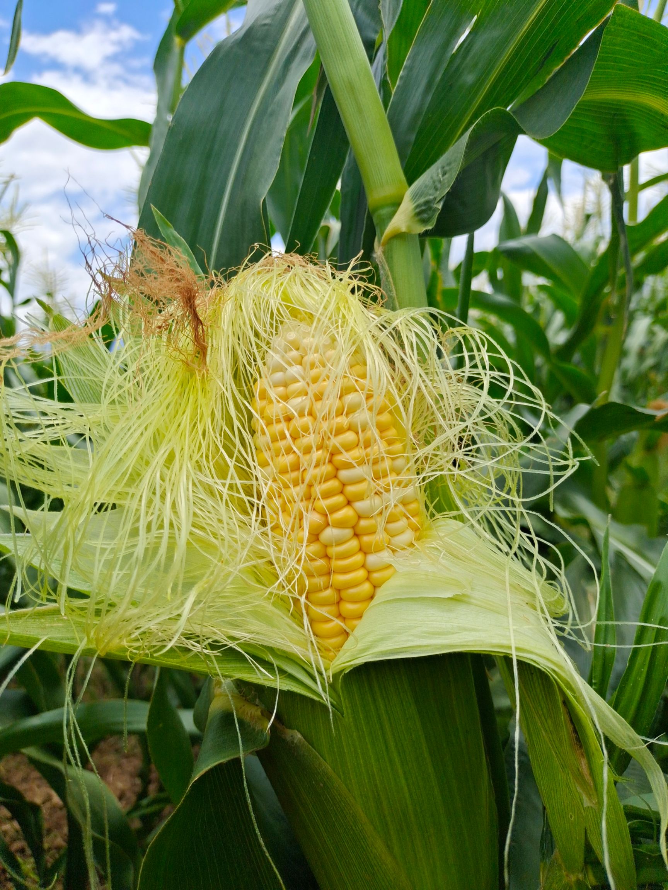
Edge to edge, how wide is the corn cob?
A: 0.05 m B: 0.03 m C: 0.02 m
A

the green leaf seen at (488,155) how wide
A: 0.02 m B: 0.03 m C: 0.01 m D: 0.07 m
D

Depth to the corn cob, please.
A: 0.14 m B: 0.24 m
B

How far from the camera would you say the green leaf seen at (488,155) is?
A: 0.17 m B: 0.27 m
B

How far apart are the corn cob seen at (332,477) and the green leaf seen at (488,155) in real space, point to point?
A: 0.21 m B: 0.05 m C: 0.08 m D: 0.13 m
D

